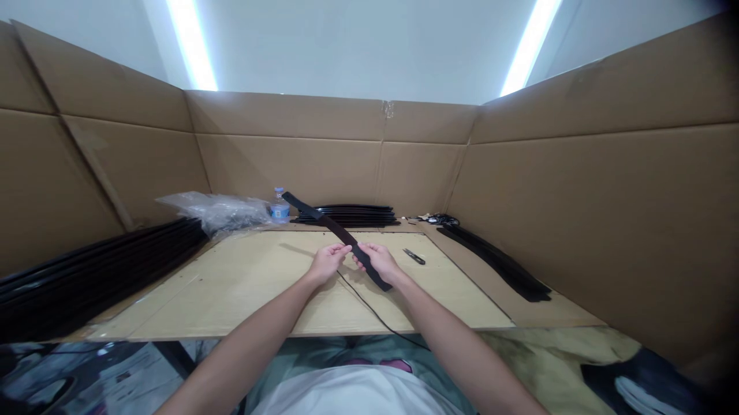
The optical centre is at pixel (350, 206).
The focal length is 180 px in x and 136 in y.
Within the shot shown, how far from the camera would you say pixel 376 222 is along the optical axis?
79.0cm

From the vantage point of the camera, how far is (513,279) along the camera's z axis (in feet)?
1.479

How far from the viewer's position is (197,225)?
590 mm

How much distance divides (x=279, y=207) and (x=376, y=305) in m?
0.584

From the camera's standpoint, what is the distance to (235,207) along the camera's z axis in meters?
0.597

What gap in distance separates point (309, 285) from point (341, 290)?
0.292 ft

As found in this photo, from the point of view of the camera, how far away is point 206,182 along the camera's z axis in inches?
30.41

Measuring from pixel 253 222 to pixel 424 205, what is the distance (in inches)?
29.69

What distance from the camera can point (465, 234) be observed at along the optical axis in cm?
70.0

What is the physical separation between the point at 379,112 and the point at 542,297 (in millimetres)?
831

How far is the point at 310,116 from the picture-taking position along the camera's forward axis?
0.667 meters

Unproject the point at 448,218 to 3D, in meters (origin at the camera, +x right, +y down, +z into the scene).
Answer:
(0.453, 0.073, 0.845)

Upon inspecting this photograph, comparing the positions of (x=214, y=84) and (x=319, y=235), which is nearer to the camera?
(x=319, y=235)

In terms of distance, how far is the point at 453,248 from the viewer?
23.94 inches

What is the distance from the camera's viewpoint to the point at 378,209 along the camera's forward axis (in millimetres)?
808

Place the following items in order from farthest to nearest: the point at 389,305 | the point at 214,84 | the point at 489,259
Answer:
the point at 214,84 > the point at 489,259 > the point at 389,305

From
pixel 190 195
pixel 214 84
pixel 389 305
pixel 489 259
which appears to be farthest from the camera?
pixel 214 84

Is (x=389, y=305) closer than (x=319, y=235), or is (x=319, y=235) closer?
(x=389, y=305)

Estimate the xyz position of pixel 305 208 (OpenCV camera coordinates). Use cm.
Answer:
(-11.6, 0.4, 47.8)

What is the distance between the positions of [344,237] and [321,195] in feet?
1.463

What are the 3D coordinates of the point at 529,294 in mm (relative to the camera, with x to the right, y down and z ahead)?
(402, 260, 410)

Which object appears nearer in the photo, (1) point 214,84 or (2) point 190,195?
(2) point 190,195

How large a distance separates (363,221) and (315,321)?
1.685ft
